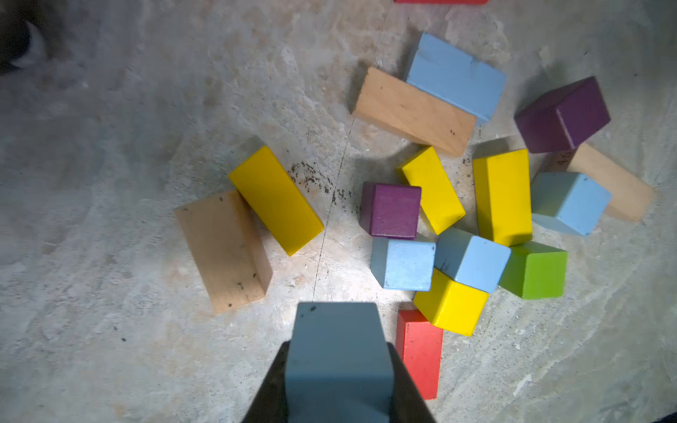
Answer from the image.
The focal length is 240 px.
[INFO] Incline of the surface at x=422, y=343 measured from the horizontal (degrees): 2
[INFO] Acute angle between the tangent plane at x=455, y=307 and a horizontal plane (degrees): 1
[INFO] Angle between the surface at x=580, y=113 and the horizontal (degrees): 1
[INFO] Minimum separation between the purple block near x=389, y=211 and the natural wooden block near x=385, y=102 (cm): 3
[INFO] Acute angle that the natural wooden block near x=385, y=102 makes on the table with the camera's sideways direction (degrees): 20
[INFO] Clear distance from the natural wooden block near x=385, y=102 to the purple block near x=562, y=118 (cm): 4
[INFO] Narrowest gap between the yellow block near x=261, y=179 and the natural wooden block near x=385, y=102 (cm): 5
